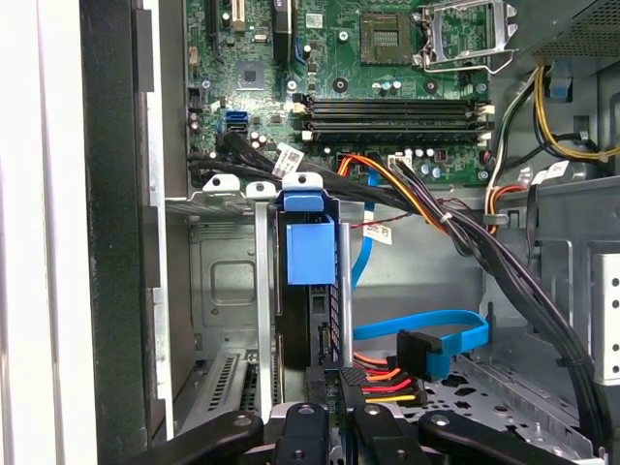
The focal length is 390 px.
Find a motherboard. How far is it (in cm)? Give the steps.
Position in the image: (315, 77)
Edges: (188, 93), (487, 93)
Span in the image = 487 − 188 = 299 px
Actual span ≈ 24.4 cm
Distance = focal length × actual span / span in the image = 390 × 24.4 / 299 = 31.8 cm
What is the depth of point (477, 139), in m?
0.311
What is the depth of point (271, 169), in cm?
24.2
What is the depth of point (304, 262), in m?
0.166
